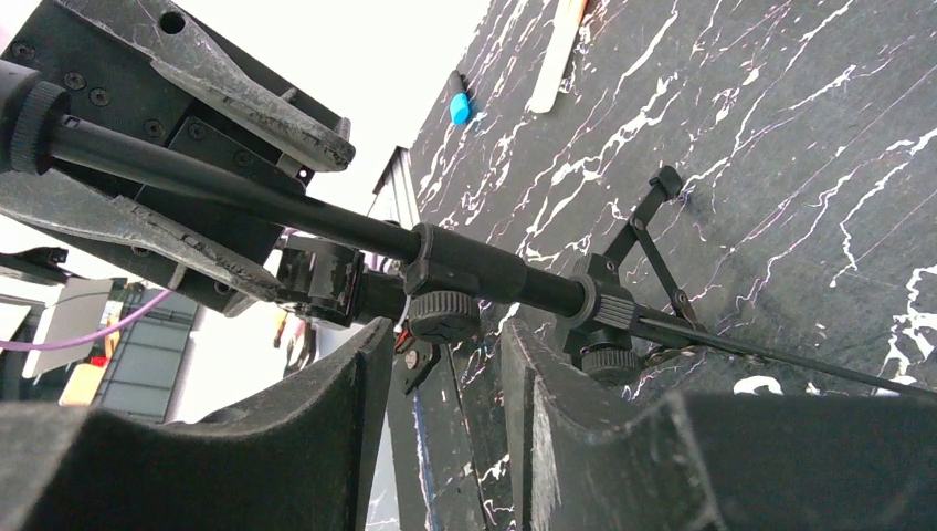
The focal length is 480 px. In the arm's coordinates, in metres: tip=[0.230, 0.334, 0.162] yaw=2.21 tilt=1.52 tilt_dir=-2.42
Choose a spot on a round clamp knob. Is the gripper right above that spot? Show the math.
Round clamp knob: at (443, 310)
Spot straight below the gripper: (444, 327)
Offset right in the picture ≈ 0.008 m
Offset up in the picture ≈ 0.000 m
Picture right, in the arm's axes = (cos(yaw), sin(yaw)) = (cos(2.21), sin(2.21)) = (-0.597, 0.803)
Picture up, in the arm's axes = (-sin(yaw), cos(yaw)) = (-0.803, -0.597)
Move = offset right * picture right + offset up * picture up = 0.008 * (-0.597, 0.803) + 0.000 * (-0.803, -0.597) = (-0.005, 0.006) m
Goal = tip + move = (0.230, 0.334) + (-0.005, 0.006) = (0.225, 0.340) m
Distance to move = sqrt((-0.005)^2 + 0.006^2) = 0.008 m
Lined up (within 0.02 m)? 0.008 < 0.02, so yes
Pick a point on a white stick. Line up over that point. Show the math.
White stick: at (564, 38)
Spot straight below the gripper: (444, 327)
Offset right in the picture ≈ -0.024 m, ignoring height (the point only appears right of the landing spot because of the viewpoint)
Offset up in the picture ≈ 0.323 m
Picture right, in the arm's axes = (cos(yaw), sin(yaw)) = (cos(2.21), sin(2.21)) = (-0.597, 0.803)
Picture up, in the arm's axes = (-sin(yaw), cos(yaw)) = (-0.803, -0.597)
Move = offset right * picture right + offset up * picture up = -0.024 * (-0.597, 0.803) + 0.323 * (-0.803, -0.597) = (-0.245, -0.212) m
Goal = tip + move = (0.230, 0.334) + (-0.245, -0.212) = (-0.015, 0.122) m
Distance to move = sqrt((-0.245)^2 + (-0.212)^2) = 0.324 m
Already lined up (within 0.02 m)? 0.324 >= 0.02, so no
